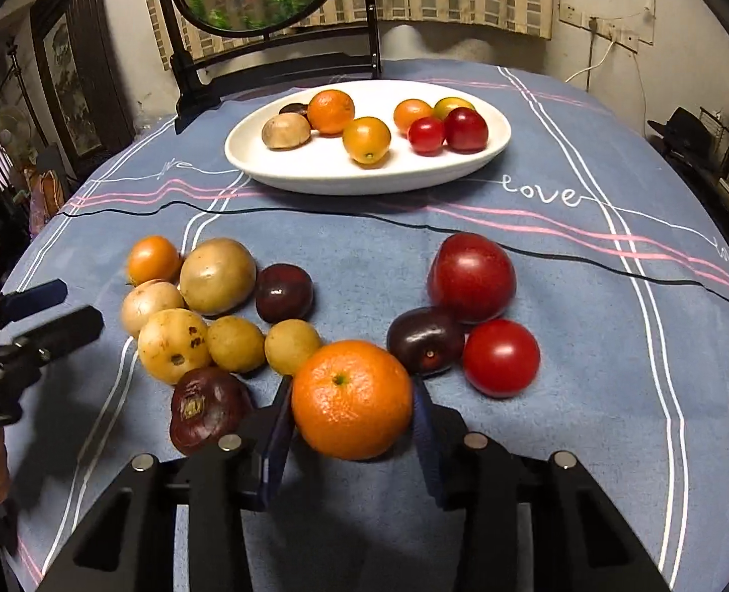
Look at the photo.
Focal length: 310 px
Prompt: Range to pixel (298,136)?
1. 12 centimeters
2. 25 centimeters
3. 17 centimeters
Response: 2

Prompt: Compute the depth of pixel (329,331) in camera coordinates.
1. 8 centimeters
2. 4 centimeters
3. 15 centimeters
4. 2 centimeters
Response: 3

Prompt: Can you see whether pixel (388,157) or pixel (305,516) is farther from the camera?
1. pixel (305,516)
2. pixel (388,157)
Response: 2

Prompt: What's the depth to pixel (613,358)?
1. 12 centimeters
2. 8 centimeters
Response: 1

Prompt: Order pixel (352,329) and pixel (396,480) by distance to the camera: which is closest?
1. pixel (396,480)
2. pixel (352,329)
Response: 1

